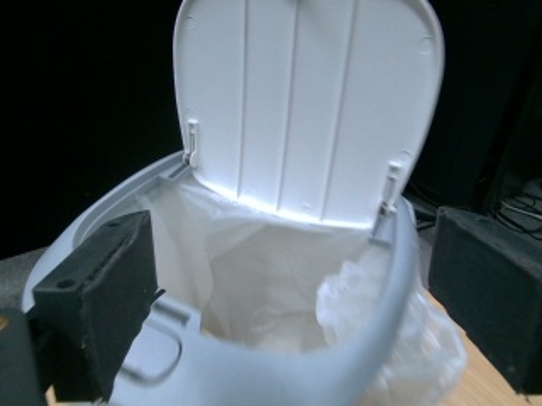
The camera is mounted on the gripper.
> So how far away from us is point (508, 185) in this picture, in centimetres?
about 165.5 cm
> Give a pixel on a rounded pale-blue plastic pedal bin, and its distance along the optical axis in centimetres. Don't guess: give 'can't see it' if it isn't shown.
(276, 356), 14.2 cm
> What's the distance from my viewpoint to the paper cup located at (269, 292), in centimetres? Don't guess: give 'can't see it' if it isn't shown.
can't see it
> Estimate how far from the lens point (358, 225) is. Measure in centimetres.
about 24.6 cm
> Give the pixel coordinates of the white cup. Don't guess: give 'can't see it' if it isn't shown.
can't see it
